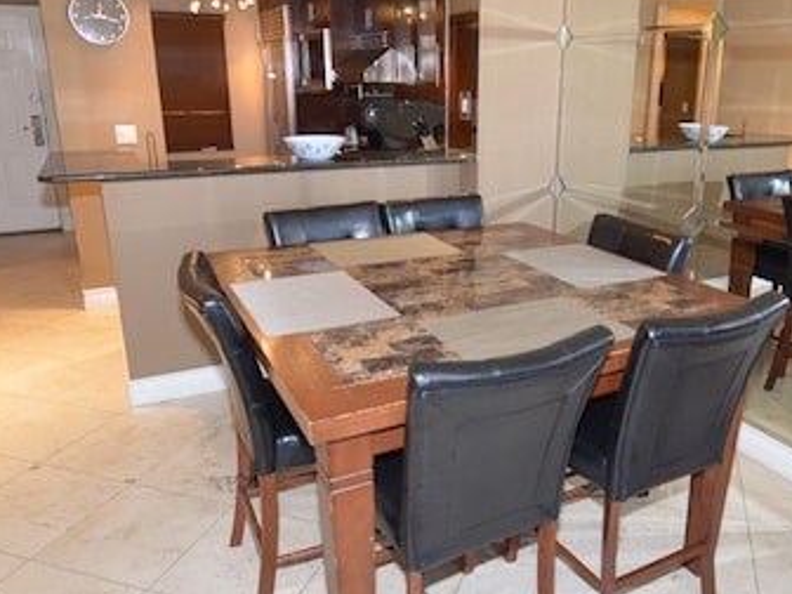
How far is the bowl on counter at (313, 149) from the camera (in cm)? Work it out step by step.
Edges: (284, 143), (345, 143)
Actual size: about 29.8 cm
Apparent size = 345 - 284 = 61 px
Focal length: about 680 px
Distance = focal length * actual size / apparent size = 680 * 29.8 / 61 = 332.2 cm
